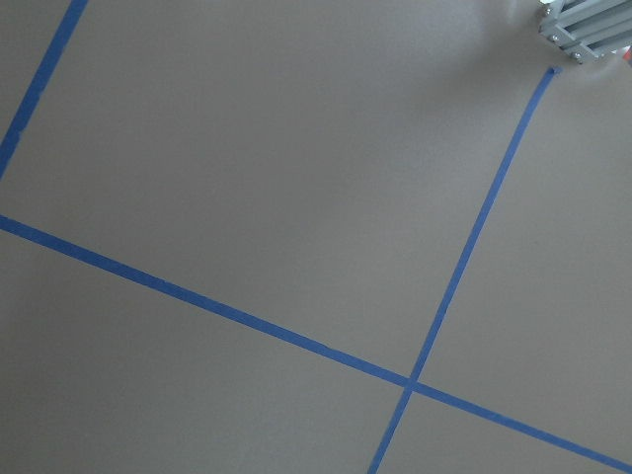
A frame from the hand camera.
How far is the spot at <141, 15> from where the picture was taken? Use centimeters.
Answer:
36 cm
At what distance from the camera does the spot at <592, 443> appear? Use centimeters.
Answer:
53 cm
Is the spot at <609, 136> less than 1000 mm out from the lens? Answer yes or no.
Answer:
Yes
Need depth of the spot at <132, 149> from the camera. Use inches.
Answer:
14 in
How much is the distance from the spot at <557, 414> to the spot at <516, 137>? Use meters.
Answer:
0.31 m
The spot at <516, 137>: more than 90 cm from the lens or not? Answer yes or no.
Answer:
No
